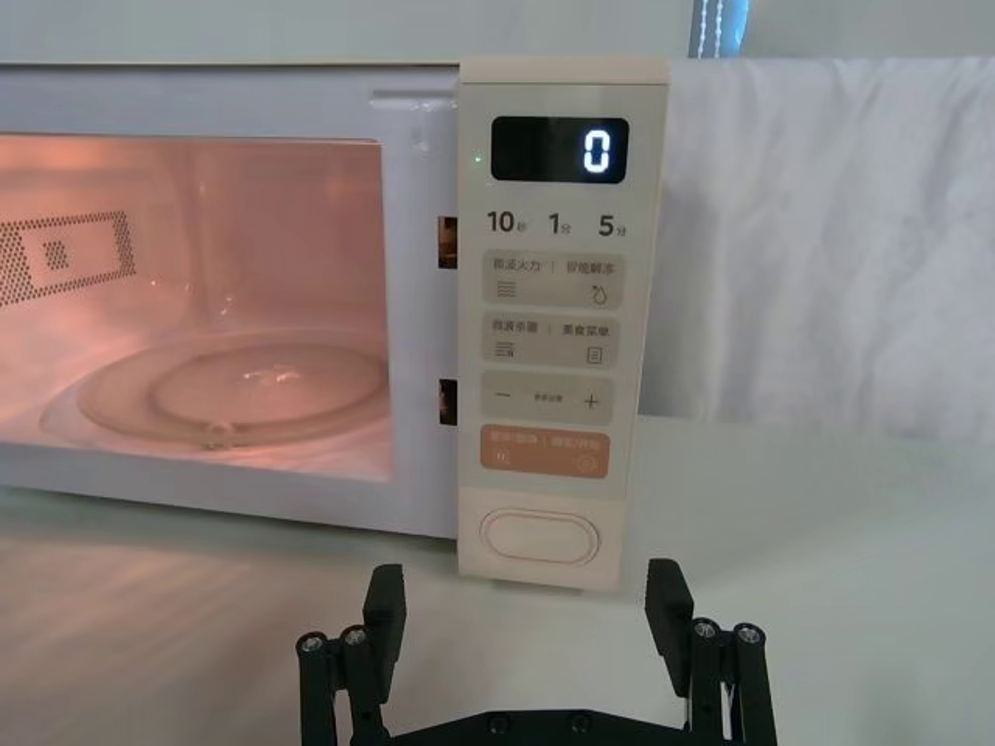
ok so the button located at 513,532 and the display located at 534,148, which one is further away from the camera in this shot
button

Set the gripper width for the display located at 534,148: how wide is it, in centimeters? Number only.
2

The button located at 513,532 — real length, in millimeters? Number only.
57

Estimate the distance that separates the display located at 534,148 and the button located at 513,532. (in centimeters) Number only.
17

